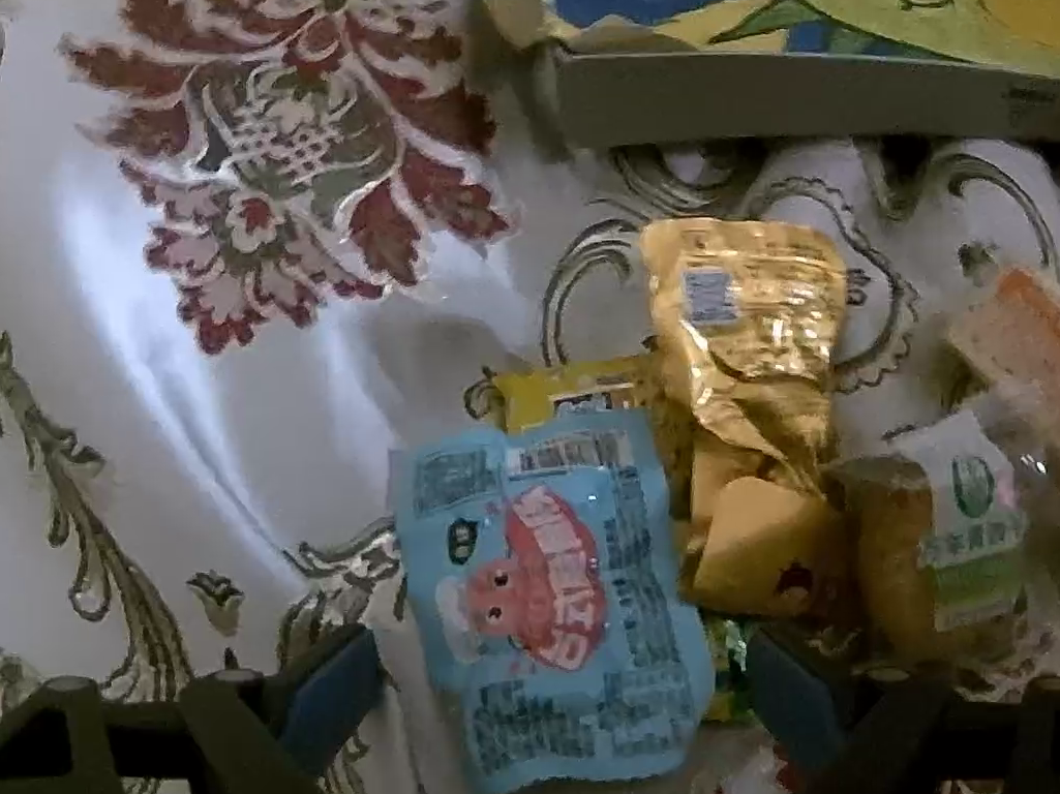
Would a 40 mm slot accommodate the blue pack widthwise? no
How far is it from the blue pack at [565, 646] over to the floral cloth at [145, 212] in millimetres? Leave out the unit. 162
When you look at this photo, can you tell me which of the two, the blue pack or the floral cloth at [145, 212], is positioned farther away from the camera that took it? floral cloth
